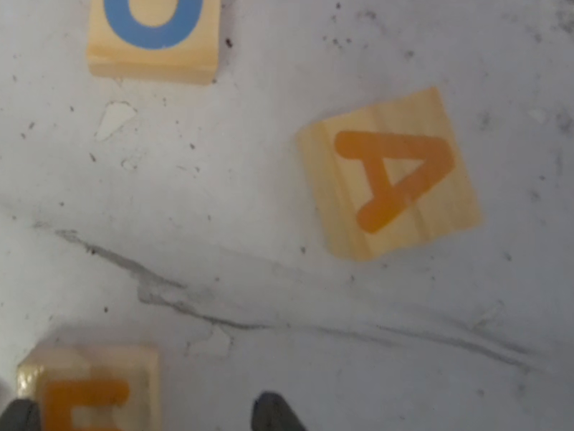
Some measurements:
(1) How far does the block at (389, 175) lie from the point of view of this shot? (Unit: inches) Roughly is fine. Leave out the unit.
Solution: 5
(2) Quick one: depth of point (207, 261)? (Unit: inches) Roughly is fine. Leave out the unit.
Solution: 5
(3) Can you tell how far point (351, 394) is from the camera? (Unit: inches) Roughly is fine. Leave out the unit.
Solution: 5
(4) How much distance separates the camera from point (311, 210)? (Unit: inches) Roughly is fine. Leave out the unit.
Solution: 5
